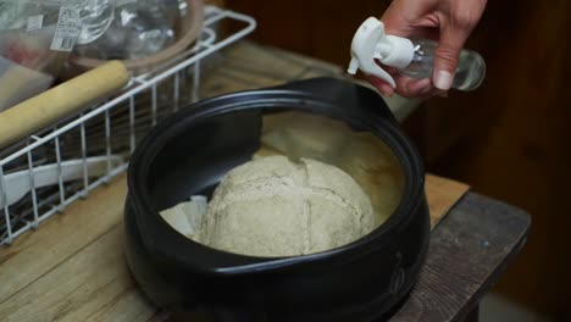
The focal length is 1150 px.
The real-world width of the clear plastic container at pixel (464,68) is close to 1.6 inches.
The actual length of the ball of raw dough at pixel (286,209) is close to 6.0 inches.
